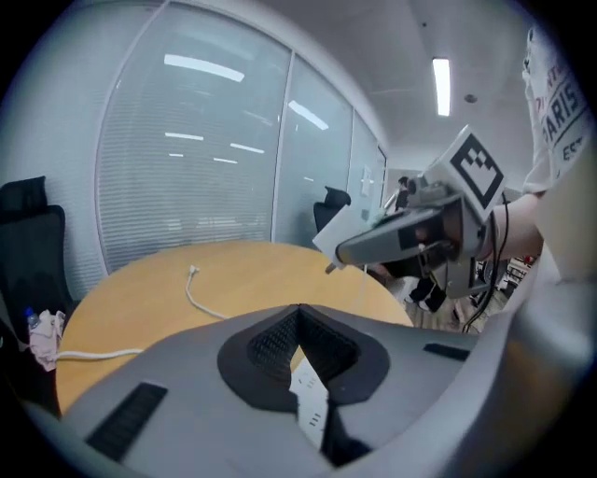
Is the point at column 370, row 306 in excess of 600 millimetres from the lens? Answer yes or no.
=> no
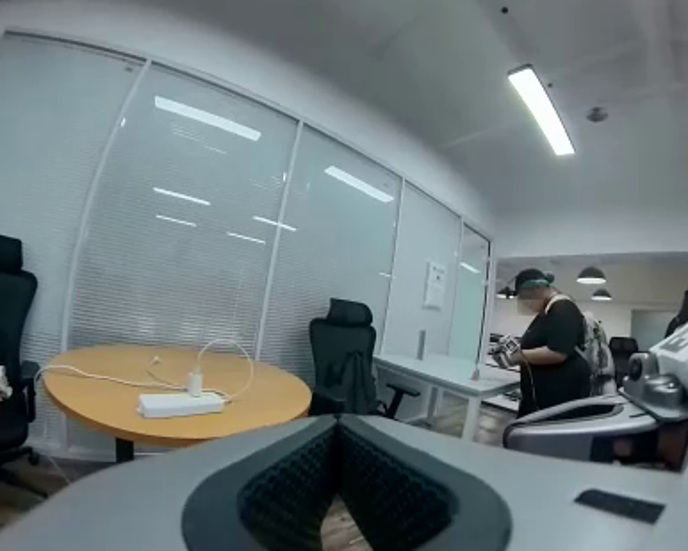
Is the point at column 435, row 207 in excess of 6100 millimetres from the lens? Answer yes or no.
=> no
